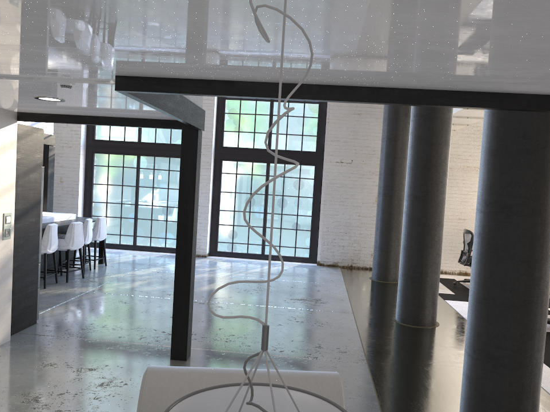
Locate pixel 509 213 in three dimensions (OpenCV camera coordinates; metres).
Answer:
(1.59, 0.05, 3.44)

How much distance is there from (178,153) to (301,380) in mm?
9580

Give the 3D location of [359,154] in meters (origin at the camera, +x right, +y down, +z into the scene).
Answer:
(1.83, -1.11, 10.98)

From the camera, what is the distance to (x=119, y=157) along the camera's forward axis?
11758mm

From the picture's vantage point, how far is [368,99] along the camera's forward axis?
2.73m

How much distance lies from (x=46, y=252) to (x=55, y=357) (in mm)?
3112

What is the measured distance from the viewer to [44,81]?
308 centimetres

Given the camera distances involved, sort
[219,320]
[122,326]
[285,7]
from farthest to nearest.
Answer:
[219,320]
[122,326]
[285,7]

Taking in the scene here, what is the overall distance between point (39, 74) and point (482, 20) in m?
2.44

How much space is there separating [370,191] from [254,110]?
3169 mm

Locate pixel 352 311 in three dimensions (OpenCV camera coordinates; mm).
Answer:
(1096, 1495, 7126)

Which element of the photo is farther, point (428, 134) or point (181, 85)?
point (428, 134)

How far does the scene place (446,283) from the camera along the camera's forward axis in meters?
9.86

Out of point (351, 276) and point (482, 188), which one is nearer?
point (482, 188)

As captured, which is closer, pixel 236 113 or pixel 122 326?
pixel 122 326

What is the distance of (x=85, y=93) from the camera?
3547 millimetres

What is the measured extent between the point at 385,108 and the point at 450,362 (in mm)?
5658

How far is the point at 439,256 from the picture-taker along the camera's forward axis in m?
6.58

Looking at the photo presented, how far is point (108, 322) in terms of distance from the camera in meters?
5.90

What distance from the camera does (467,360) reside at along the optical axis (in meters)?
3.69

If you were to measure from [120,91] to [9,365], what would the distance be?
2979mm

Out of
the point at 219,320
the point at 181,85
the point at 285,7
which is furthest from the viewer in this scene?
the point at 219,320

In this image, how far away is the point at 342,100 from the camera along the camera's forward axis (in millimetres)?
2744
